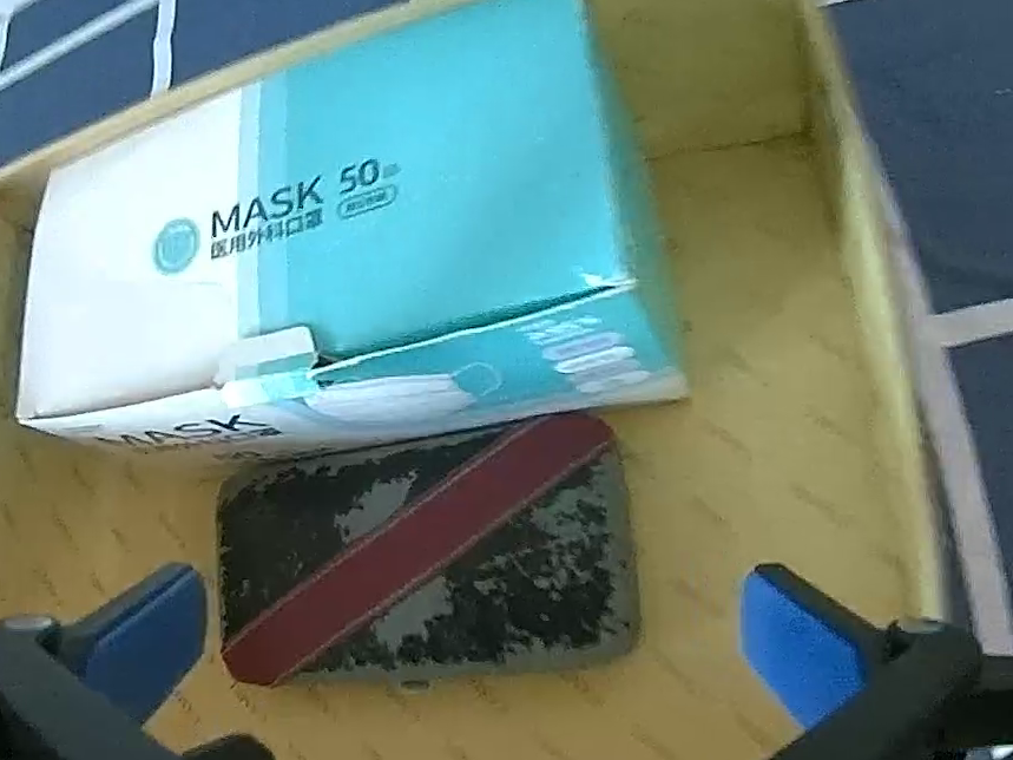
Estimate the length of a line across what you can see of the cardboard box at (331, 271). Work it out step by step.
True size ≈ 12.2 cm
Opposite edges: (300, 62), (358, 443)
Size in pixels = sqrt((358 - 300)^2 + (443 - 62)^2) = 385 px
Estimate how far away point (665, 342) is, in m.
0.242
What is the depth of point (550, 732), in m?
0.271
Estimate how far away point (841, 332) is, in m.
0.278
